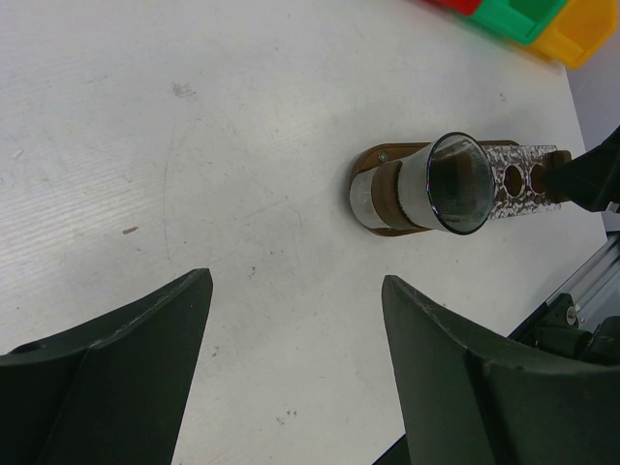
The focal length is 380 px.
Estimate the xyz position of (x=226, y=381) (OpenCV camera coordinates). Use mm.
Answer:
(-75, 133, 349)

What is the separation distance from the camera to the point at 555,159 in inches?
16.95

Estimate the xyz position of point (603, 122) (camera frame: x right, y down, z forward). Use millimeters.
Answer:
(509, -197, 649)

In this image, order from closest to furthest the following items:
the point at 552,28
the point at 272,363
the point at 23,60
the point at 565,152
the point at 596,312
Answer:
1. the point at 23,60
2. the point at 272,363
3. the point at 565,152
4. the point at 552,28
5. the point at 596,312

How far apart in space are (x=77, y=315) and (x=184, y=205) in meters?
0.120

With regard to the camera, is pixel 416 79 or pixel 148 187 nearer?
pixel 148 187

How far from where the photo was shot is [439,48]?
48.3 centimetres

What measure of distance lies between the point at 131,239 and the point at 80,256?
0.038 m

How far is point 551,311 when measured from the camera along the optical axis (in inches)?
23.17

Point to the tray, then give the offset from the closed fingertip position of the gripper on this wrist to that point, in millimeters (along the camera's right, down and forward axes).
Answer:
(369, 159), offset (69, -97, 245)

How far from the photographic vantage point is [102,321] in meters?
0.093

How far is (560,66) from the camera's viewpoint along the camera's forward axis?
2.019ft

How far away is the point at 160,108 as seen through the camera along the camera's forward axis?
0.322 m

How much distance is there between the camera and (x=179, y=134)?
33.0 centimetres

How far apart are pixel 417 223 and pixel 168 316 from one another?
0.839ft

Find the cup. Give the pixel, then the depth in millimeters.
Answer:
(455,184), 346 millimeters

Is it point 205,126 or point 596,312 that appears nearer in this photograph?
point 205,126

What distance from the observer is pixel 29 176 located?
0.913ft

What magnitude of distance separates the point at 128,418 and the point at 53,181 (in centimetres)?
26.5
